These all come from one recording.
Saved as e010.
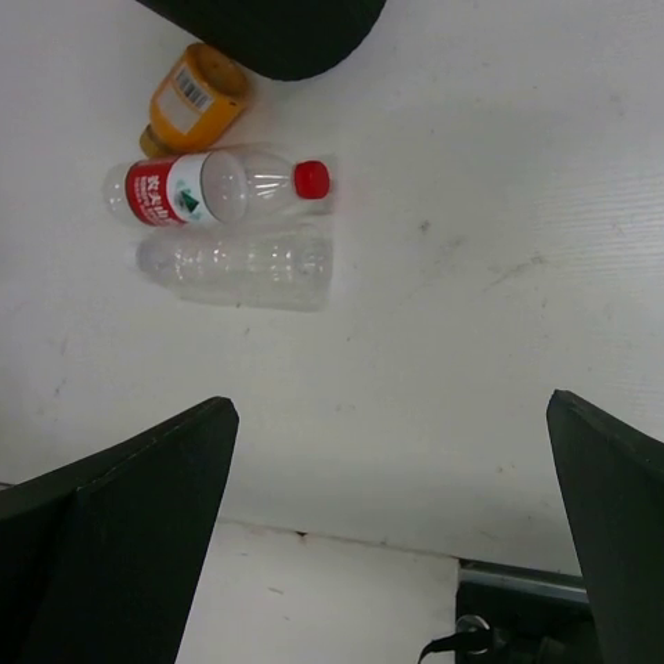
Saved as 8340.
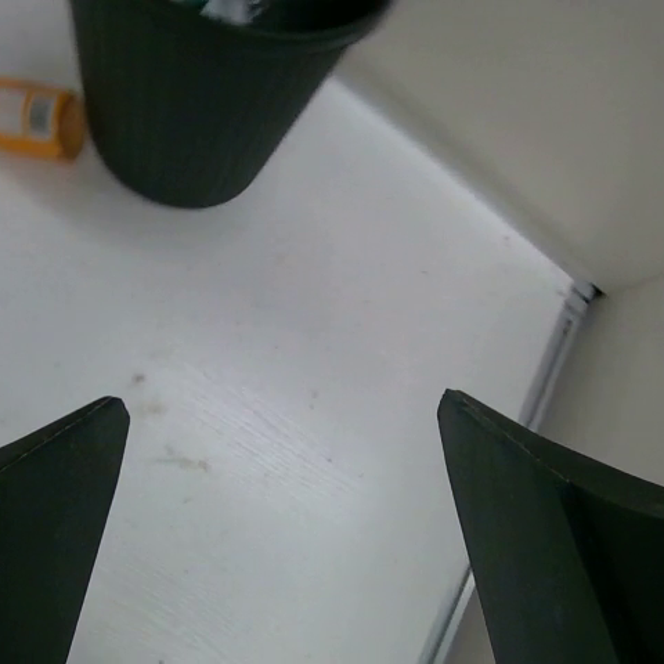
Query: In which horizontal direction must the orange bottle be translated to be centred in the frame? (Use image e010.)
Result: right
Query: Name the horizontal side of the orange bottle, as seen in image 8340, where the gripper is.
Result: right
